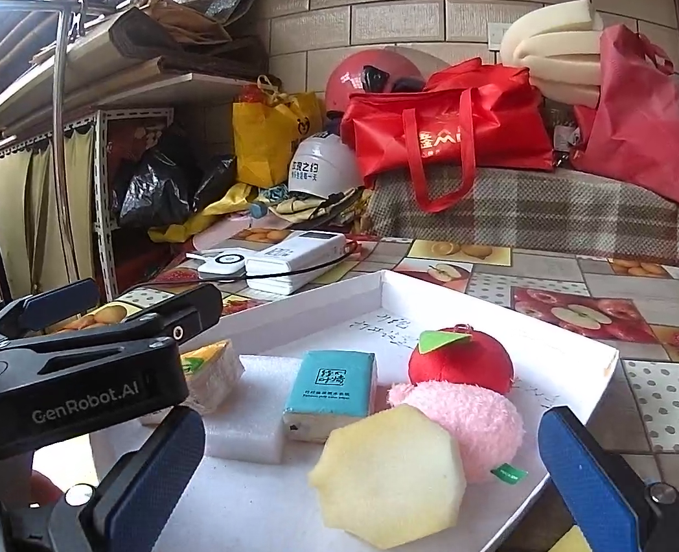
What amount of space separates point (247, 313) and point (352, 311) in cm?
11.3

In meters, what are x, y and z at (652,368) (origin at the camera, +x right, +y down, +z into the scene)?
(0.271, 0.079, 0.263)

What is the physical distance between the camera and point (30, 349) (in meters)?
0.105

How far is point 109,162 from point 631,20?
148.8cm

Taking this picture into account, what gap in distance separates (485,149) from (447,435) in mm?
617

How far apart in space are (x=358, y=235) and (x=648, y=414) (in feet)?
1.733

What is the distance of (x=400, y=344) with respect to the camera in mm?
338

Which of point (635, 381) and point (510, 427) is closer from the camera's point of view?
point (510, 427)

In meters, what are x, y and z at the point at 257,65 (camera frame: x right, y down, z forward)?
(-0.256, -0.633, 1.072)

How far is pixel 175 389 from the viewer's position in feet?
0.331

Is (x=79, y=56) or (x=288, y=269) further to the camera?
(x=79, y=56)

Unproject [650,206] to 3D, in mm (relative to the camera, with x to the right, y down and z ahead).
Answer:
(537, -130, 536)

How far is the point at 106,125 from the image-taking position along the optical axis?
92.4 cm

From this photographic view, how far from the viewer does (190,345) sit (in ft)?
0.940

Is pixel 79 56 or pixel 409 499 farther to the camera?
pixel 79 56

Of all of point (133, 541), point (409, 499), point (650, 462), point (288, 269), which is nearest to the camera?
point (133, 541)

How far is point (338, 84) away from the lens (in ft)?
2.864

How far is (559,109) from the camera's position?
73.9cm

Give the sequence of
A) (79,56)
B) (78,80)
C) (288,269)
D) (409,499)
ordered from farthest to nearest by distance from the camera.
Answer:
(78,80)
(79,56)
(288,269)
(409,499)

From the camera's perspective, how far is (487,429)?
17.6 centimetres

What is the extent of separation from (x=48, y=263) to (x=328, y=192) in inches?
41.60

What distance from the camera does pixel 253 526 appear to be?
16.7 centimetres

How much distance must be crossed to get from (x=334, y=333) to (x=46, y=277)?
53.08 inches
